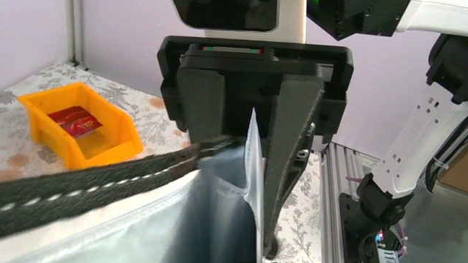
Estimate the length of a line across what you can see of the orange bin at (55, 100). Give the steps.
Physical size ≈ 17.1 cm
Edge pixels: (32, 137), (128, 115)
Apparent size = sqrt((128 - 32)^2 + (137 - 115)^2) = 98 px
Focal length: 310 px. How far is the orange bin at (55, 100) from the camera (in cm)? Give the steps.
Depth = focal length * physical size / apparent size = 310 * 17.1 / 98 = 54.1 cm
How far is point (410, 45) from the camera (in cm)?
70.5
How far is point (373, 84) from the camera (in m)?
0.772
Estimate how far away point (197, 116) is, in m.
0.142
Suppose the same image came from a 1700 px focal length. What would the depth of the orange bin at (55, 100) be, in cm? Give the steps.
Depth = focal length * physical size / apparent size = 1700 * 17.1 / 98 = 296.6 cm
